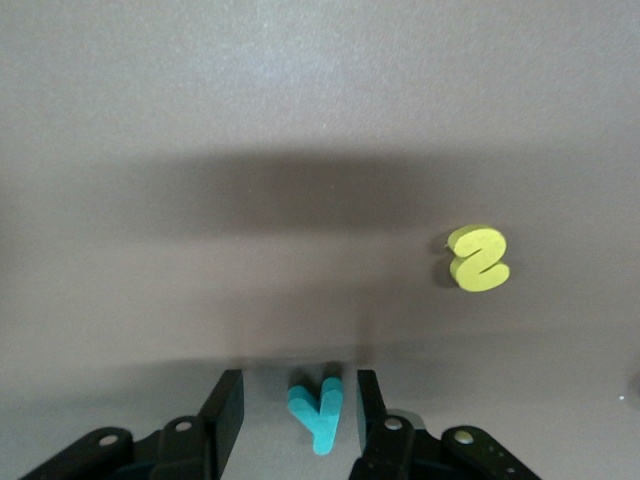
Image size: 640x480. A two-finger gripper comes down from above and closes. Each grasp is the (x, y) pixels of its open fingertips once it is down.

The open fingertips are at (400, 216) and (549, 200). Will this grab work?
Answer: No

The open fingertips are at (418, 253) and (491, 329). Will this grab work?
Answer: No

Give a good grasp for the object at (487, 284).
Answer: [[459, 172], [486, 329]]

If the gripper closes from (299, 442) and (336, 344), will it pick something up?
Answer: No

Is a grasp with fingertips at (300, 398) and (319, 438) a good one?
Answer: No

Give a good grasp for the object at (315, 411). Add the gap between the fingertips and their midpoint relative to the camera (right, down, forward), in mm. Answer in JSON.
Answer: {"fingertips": [[280, 379], [348, 448]], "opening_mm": 48, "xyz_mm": [-3, 74, 168]}

